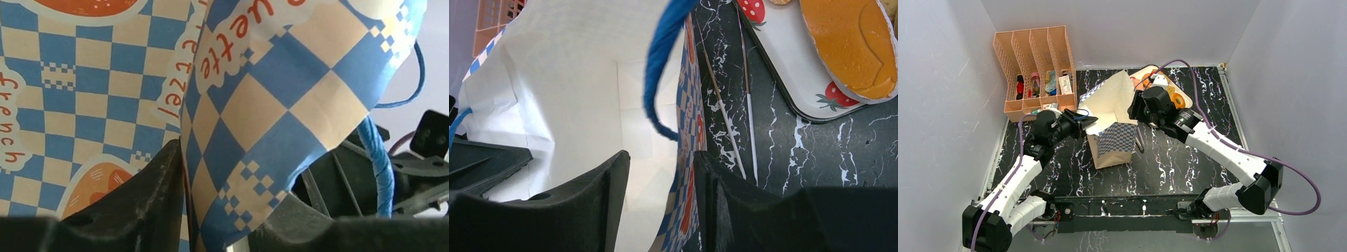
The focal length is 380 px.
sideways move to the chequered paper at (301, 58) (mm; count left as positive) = -21
